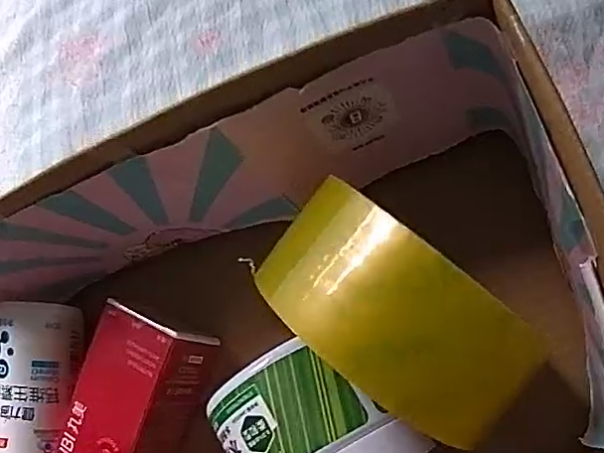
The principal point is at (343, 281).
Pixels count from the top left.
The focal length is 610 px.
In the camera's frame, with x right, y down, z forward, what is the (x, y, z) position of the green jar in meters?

[-0.009, 0.043, 0.192]

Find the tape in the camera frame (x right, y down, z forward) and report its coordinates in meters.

[0.016, 0.012, 0.159]

